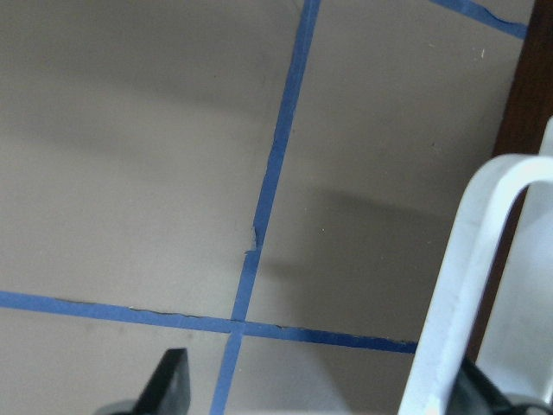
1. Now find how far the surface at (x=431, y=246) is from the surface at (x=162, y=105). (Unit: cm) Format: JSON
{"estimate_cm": 21.3}
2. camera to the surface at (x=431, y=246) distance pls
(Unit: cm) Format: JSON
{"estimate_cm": 30.0}
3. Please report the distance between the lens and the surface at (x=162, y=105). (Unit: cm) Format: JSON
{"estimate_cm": 23.6}
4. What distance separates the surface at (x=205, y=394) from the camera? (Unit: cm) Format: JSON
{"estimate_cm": 27.8}
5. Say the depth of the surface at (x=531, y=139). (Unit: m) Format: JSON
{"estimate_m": 0.266}
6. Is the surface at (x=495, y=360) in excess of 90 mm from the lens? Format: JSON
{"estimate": true}
